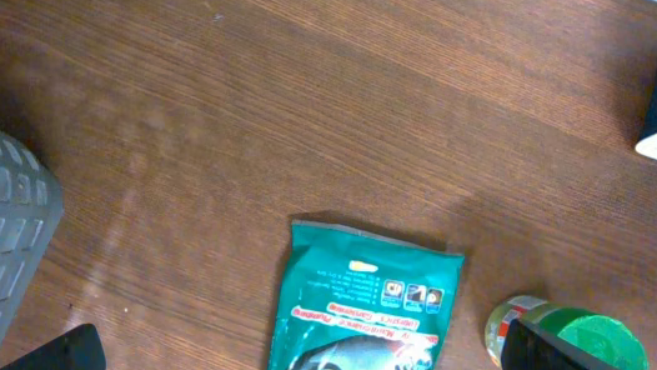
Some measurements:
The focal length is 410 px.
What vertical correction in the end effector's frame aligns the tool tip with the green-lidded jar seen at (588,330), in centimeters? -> Go 11.5 cm down.
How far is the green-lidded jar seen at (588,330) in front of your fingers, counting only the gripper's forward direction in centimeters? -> Roughly 12.4 cm ahead of the tips.
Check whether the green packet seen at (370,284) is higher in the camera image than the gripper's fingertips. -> Yes.
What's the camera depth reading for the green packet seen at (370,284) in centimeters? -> About 31.2 cm from the camera.
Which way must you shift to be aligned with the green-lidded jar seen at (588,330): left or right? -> For the green-lidded jar seen at (588,330), it's right.
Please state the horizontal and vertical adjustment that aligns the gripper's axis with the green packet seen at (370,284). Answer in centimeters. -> Go 5.0 cm to the right and 12.2 cm down.
